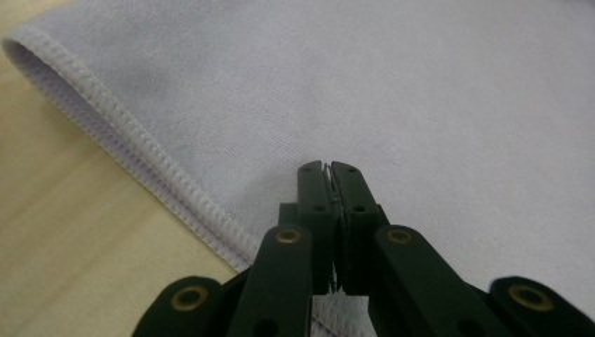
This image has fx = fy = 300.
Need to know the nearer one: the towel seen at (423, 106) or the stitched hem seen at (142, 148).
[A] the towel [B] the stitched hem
[B] the stitched hem
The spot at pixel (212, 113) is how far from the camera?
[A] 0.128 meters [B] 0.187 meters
[A] 0.128 meters
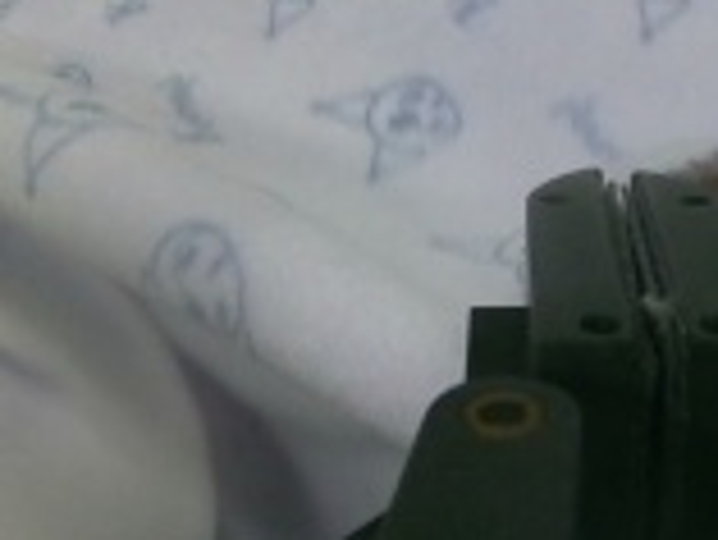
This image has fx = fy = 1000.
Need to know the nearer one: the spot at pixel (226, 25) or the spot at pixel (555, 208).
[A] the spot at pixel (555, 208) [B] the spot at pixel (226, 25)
[A] the spot at pixel (555, 208)
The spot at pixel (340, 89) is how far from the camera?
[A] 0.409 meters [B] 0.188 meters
[B] 0.188 meters
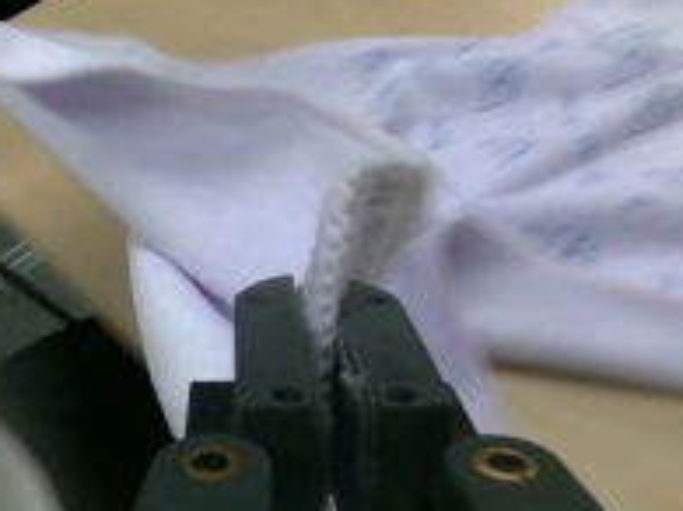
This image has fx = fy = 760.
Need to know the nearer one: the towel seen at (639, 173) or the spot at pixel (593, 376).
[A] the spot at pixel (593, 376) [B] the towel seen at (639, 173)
[A] the spot at pixel (593, 376)
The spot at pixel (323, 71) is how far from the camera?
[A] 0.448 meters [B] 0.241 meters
[A] 0.448 meters
